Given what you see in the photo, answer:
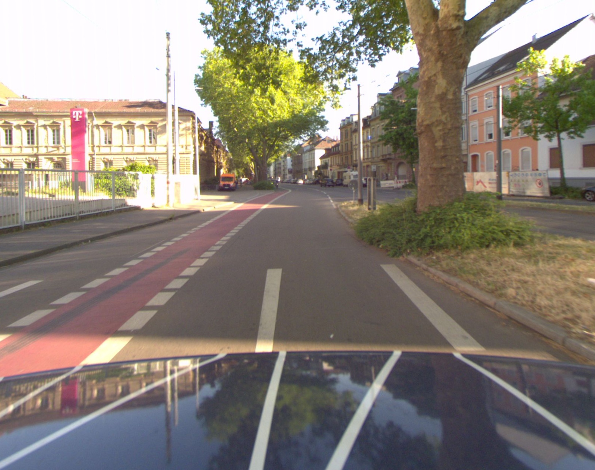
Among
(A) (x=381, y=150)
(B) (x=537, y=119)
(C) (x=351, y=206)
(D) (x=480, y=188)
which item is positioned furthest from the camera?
(A) (x=381, y=150)

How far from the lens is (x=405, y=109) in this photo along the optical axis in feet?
130

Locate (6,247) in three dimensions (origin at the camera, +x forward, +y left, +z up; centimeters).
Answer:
(875, 768, -30)

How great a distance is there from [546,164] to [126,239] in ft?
111

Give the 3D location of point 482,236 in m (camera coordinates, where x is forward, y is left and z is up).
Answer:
(6.41, -3.34, 0.02)

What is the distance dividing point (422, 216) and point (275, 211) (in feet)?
36.7

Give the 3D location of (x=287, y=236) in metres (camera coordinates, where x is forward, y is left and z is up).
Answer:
(10.19, 0.33, 0.01)

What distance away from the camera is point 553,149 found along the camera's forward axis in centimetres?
2915

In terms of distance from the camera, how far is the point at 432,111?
6.89 meters

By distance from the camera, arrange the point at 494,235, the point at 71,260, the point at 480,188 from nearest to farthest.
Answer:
the point at 494,235, the point at 71,260, the point at 480,188

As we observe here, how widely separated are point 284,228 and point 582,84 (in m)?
23.9

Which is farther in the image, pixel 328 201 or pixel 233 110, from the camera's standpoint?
pixel 233 110

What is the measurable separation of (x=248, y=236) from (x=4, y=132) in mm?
46226

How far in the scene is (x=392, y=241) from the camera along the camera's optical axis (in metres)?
7.04

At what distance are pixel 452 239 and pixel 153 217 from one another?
13310 mm

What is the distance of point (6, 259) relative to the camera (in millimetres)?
7562

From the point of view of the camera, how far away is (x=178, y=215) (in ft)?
53.9

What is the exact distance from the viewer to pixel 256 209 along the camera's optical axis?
19.5 m

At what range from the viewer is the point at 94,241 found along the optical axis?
9933mm

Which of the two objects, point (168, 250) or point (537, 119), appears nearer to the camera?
point (168, 250)

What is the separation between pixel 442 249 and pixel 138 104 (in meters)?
46.5

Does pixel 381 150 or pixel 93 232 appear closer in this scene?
pixel 93 232

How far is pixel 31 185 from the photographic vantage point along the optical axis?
21345 millimetres
